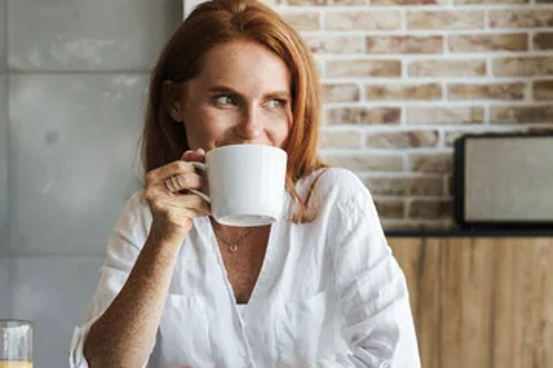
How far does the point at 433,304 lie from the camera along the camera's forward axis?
247 cm

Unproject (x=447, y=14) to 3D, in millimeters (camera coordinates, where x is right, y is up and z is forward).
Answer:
(528, 523, 2811)

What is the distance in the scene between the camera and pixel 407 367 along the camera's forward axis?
1.30m

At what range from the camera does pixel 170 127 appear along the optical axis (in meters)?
1.70

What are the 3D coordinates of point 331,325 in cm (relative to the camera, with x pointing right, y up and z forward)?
(10, -26, 161)

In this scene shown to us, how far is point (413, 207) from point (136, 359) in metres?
1.64

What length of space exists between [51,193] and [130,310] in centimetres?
165

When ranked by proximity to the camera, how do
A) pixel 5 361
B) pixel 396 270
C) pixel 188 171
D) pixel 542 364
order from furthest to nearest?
pixel 542 364 > pixel 396 270 > pixel 188 171 > pixel 5 361

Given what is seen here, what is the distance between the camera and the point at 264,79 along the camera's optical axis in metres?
1.52

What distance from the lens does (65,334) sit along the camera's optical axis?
2825mm

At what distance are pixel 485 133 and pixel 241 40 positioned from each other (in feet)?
4.28

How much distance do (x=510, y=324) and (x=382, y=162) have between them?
650 millimetres

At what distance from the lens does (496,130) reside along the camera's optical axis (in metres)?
2.81

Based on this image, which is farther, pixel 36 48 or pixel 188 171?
pixel 36 48

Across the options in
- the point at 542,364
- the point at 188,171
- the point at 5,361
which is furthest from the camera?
the point at 542,364

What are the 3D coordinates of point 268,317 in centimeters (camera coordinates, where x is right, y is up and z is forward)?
(-1, -23, 153)

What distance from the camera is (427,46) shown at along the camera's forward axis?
2.81 m

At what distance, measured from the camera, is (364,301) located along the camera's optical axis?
1.43m

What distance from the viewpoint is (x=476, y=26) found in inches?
111

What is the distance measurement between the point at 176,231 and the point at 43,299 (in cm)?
174

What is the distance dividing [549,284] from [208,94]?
133 cm

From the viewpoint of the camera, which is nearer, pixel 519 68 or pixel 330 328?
pixel 330 328

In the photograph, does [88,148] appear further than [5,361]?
Yes
